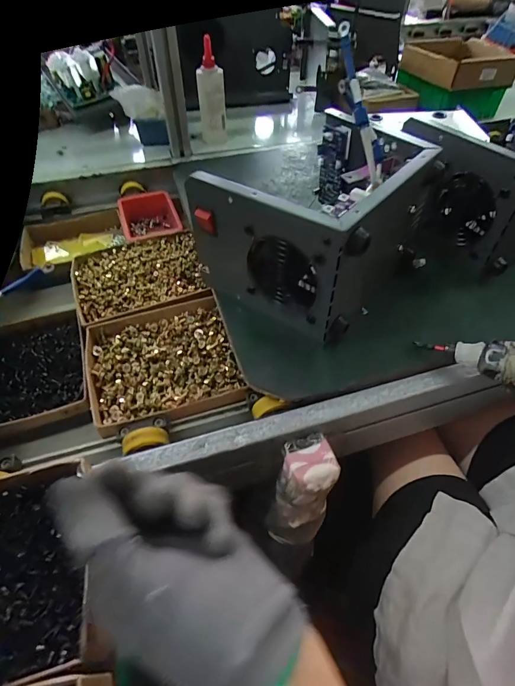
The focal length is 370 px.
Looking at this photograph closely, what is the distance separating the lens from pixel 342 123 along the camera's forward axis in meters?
0.483

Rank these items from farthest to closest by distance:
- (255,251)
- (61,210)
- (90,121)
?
(90,121) > (61,210) > (255,251)

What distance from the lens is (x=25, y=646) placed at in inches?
9.05

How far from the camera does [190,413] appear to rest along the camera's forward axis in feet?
1.362

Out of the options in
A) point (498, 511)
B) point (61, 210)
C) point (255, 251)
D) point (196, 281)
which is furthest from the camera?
point (61, 210)

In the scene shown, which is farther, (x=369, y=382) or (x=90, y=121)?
(x=90, y=121)

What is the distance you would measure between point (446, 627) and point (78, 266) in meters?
0.637

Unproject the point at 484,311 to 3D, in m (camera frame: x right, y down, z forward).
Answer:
(0.317, -0.043, 0.515)

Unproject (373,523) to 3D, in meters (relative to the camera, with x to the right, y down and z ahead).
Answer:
(0.153, 0.239, 0.490)

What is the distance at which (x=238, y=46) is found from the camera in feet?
2.758

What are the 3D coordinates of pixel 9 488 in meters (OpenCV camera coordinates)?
(-0.196, 0.115, 0.292)

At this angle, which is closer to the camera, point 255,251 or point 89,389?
point 255,251

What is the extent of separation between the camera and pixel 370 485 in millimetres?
505

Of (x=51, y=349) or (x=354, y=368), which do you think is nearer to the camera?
(x=354, y=368)

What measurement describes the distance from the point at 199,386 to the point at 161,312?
13.2cm

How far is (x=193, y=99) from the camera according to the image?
0.802m

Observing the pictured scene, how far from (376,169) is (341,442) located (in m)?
0.316

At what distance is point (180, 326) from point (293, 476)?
0.244m

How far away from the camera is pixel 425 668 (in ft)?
1.086

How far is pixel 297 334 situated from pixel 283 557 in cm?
29.1

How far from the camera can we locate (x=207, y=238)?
0.437 meters

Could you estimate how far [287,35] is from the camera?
0.864 m

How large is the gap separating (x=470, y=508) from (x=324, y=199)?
0.461 m
